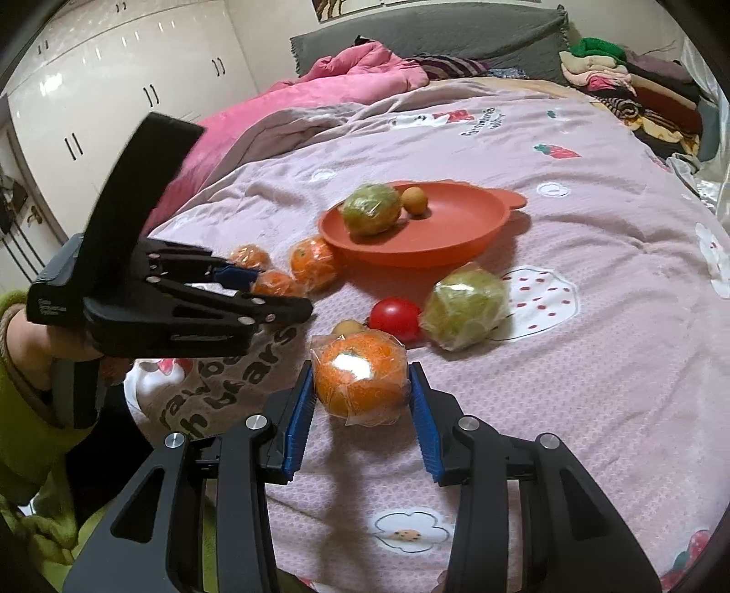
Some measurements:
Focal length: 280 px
[request] Estimate how far from the lens the spot at pixel (388, 496) is. [cm]
[reply] Looking through the camera, the spot at pixel (388, 496) is about 10.5 cm away.
[request] Estimate how far from the lens the spot at pixel (284, 478) is. [cm]
[reply] Looking through the camera, the spot at pixel (284, 478) is about 6.4 cm away.
[request] Estimate how far from the lens the spot at pixel (378, 411) is. [cm]
[reply] Looking through the camera, the spot at pixel (378, 411) is about 9.8 cm away.
[request] Estimate how far from the lens the spot at pixel (347, 302) is. [cm]
[reply] Looking through the camera, the spot at pixel (347, 302) is about 19.6 cm away.
[request] Estimate how far from the lens the spot at pixel (272, 437) is. [cm]
[reply] Looking through the camera, the spot at pixel (272, 437) is about 7.3 cm away.
